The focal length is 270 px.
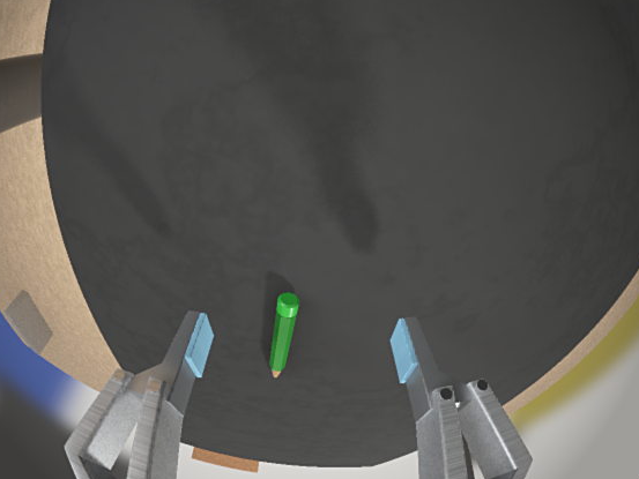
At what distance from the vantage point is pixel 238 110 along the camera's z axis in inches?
3.11

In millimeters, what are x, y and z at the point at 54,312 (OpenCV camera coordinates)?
(-2433, 735, 1519)

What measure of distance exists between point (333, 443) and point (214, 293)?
1.135ft

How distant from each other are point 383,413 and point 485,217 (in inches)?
9.14

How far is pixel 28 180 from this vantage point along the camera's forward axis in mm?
813

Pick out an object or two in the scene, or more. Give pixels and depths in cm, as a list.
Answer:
- pencil [283,330]: 12.9 cm

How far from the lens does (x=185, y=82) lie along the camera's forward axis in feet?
0.236

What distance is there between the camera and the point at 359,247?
111 millimetres

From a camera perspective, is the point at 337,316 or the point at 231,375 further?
the point at 231,375

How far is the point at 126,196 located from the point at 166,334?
0.104 m

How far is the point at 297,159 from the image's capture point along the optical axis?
0.090 m

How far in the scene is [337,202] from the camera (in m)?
0.099

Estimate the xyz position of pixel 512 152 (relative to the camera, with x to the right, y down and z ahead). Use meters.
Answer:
(0.080, -0.034, 0.085)

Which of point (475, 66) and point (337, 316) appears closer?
point (475, 66)

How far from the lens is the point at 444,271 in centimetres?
12.0

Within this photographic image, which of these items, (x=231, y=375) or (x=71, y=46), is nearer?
(x=71, y=46)

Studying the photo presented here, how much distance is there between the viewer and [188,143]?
0.278 feet

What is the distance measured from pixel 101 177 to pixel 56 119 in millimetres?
42
